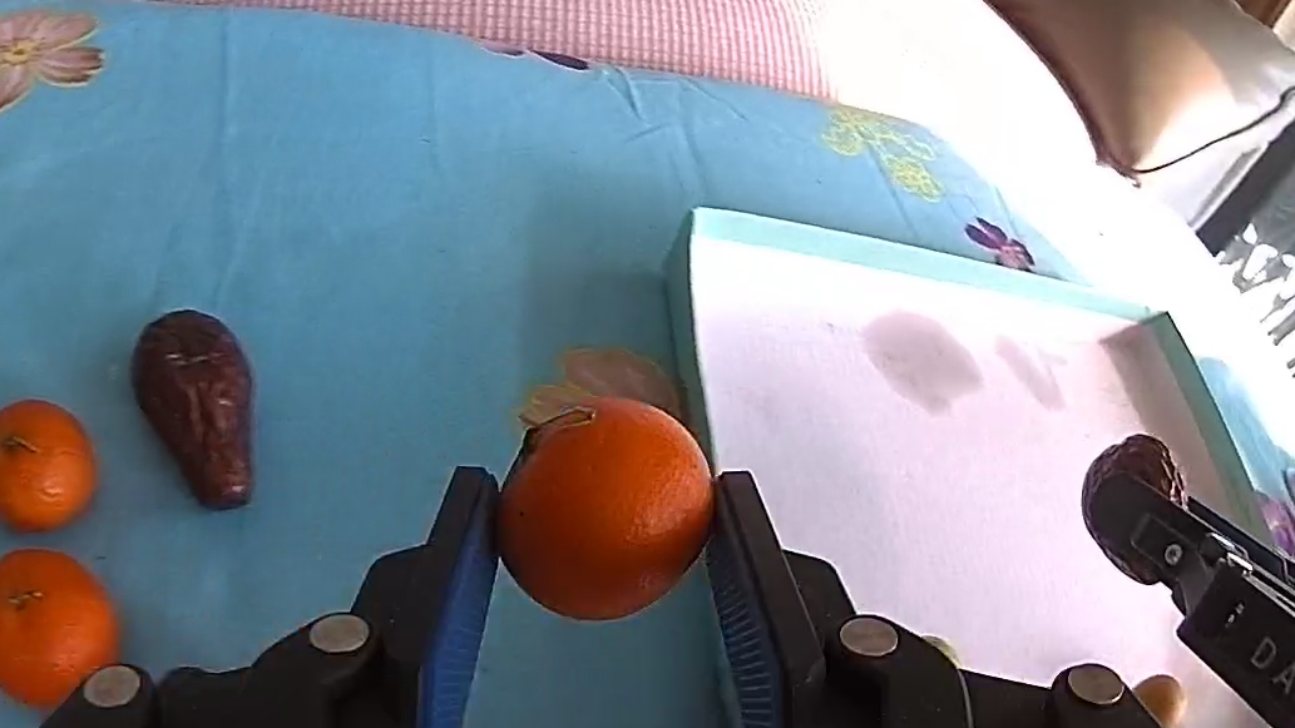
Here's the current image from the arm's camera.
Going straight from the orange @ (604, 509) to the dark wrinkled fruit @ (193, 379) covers 13.2 cm.
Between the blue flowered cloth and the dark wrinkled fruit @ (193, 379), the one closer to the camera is the dark wrinkled fruit.
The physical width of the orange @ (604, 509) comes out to 3.0 cm.
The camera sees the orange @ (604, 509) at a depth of 10.5 cm.
